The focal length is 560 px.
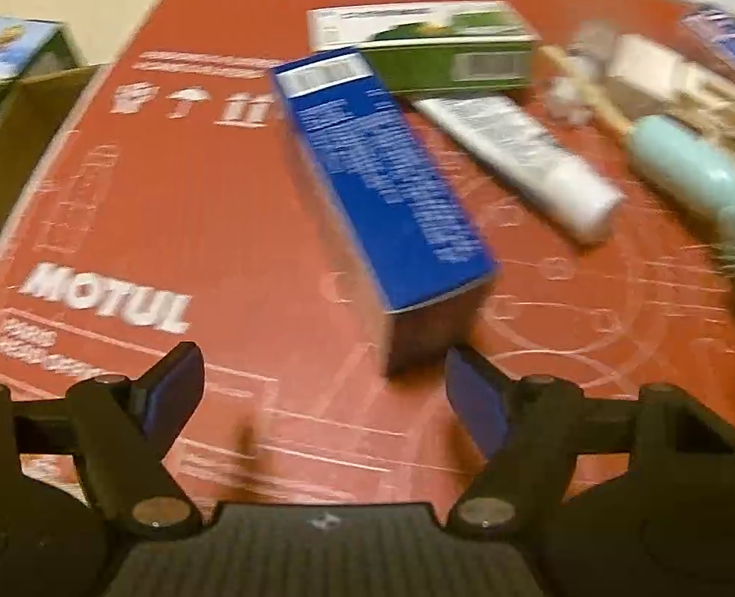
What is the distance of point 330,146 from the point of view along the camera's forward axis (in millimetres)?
191

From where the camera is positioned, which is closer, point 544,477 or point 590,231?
point 544,477

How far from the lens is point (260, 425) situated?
0.212 meters

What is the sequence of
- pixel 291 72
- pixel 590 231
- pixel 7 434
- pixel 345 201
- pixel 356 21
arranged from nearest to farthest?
pixel 7 434 → pixel 345 201 → pixel 291 72 → pixel 590 231 → pixel 356 21

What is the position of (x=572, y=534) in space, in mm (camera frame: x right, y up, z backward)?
(25, -29, -60)

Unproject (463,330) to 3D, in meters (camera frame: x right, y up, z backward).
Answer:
(0.036, -0.012, -0.207)

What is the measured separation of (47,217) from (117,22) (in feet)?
2.106

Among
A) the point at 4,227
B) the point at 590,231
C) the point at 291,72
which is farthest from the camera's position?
the point at 4,227

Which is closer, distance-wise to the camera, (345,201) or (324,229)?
(345,201)

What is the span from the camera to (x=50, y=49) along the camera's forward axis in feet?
1.798

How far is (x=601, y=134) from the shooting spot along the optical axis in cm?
27.7

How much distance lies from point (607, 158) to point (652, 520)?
0.252 metres

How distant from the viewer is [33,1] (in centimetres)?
76.1

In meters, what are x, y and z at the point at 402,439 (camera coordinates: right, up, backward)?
(0.014, -0.055, -0.210)

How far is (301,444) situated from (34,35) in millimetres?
630

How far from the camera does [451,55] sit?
0.840ft

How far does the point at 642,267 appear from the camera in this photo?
24.3 cm

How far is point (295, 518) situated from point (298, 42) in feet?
1.003

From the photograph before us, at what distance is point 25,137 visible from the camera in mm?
506

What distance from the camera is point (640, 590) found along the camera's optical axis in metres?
0.049

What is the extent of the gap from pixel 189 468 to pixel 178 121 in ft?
0.603

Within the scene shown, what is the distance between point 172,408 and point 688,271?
0.781 feet
